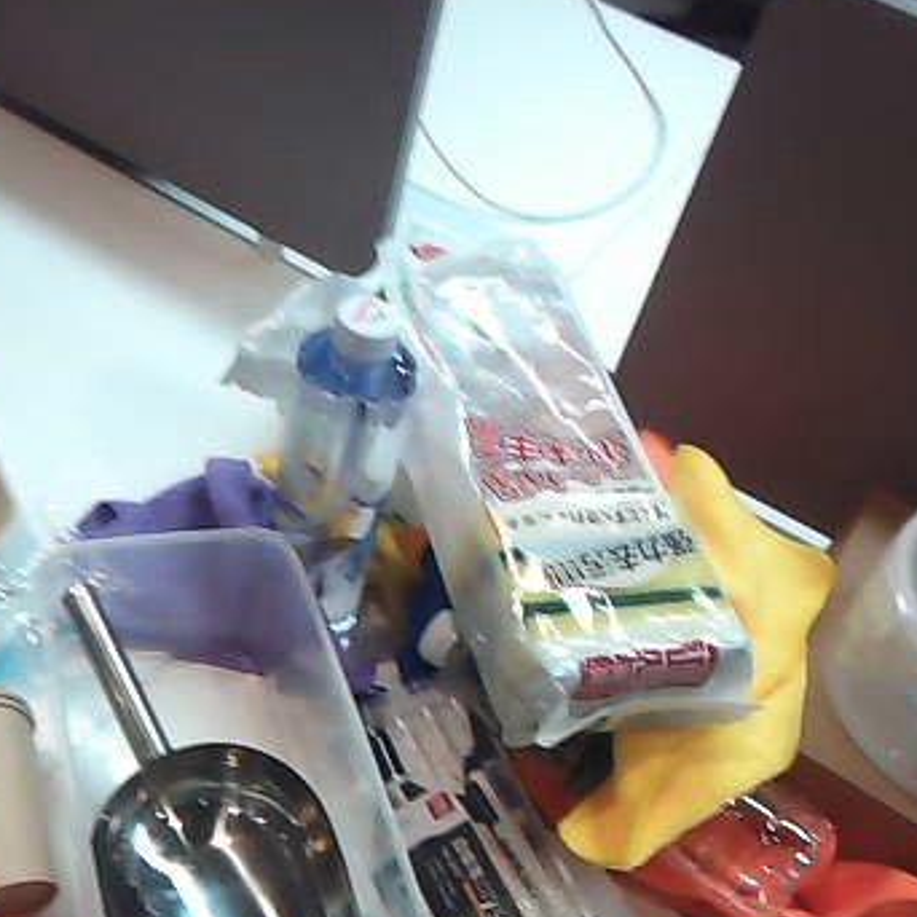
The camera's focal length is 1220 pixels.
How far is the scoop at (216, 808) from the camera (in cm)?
59.1
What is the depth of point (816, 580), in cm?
67.9
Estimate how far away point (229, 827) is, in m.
0.60
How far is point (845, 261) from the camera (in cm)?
72.8
